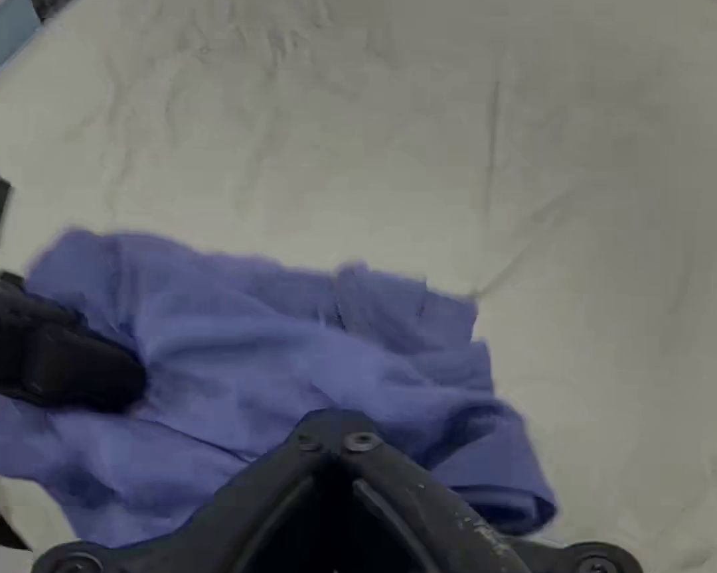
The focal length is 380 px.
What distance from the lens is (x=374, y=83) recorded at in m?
0.265

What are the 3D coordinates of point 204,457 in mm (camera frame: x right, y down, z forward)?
(-59, 68, 132)

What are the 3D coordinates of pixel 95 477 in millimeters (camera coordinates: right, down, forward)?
(-107, 83, 119)

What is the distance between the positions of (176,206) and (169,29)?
325 mm

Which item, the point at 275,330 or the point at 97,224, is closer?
the point at 275,330

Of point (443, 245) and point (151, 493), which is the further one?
point (443, 245)

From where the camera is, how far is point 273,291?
0.160 meters

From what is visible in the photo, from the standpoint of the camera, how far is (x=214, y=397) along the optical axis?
0.145 meters

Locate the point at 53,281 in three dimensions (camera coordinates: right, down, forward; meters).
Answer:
(-0.155, 0.001, 0.151)

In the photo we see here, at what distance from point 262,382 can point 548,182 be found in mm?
199

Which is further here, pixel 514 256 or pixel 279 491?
pixel 514 256

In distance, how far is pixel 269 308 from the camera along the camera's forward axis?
156 mm

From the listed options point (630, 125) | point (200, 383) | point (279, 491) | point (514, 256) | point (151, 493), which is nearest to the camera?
point (279, 491)

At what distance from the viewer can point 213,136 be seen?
26.0 centimetres

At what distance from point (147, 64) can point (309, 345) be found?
399 mm

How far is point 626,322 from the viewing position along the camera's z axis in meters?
0.171

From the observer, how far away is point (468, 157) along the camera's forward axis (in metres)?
0.225

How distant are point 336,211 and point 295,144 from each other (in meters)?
0.067

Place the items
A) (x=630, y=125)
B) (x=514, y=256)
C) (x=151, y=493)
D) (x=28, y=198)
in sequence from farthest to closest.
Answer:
(x=28, y=198), (x=630, y=125), (x=514, y=256), (x=151, y=493)

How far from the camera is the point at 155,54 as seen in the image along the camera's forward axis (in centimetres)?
34.1

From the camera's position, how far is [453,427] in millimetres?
114

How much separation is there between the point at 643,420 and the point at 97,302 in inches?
10.91

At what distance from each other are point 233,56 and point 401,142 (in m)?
0.213
